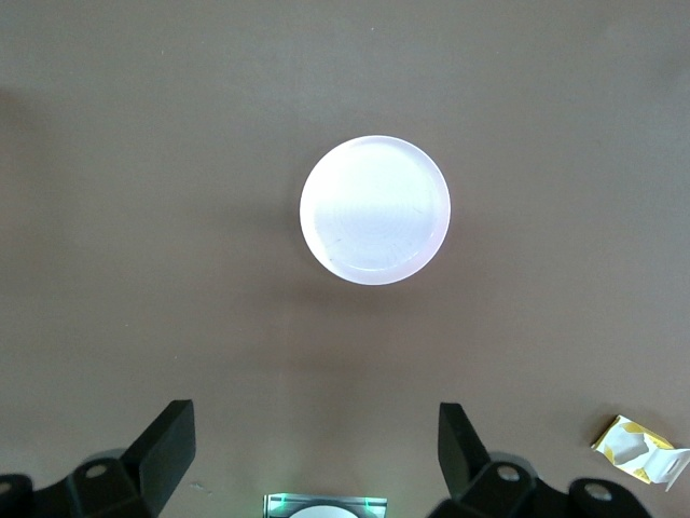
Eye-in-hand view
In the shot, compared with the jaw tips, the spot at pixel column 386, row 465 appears lower.
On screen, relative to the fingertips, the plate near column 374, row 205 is higher.
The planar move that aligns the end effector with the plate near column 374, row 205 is 5 cm right and 9 cm up.
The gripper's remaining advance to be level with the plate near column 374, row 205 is 37 cm.
